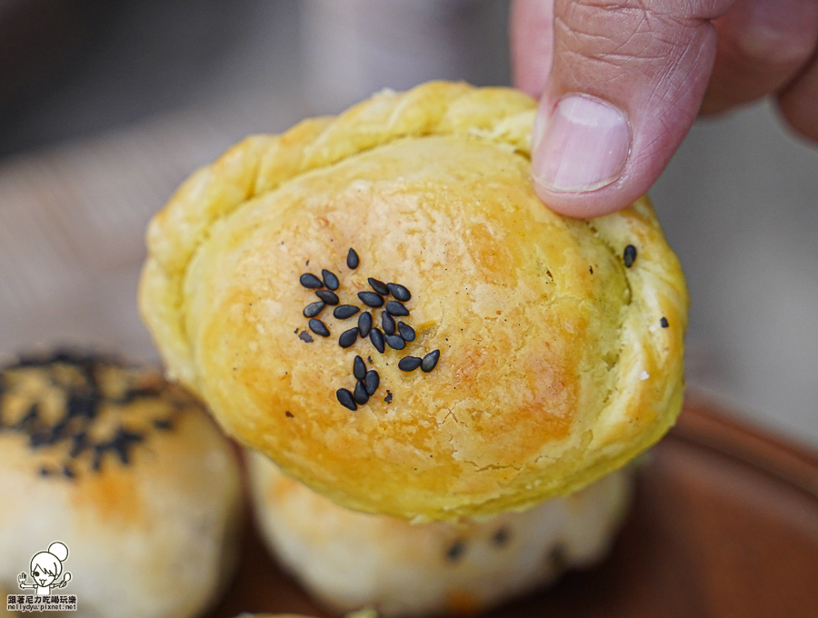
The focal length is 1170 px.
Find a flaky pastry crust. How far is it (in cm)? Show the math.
Position in the image: (472, 301)
Edge pixels: (149, 233), (681, 383)
Size in pixels = √((681 - 149)² + (383 - 233)²) = 553 px
Real size ≈ 8.3 cm
Depth = focal length × real size / size in pixels = 1170 × 8.3 / 553 = 17.6 cm
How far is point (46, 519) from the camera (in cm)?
22.0
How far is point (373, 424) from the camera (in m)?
0.173
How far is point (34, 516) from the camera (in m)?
0.220
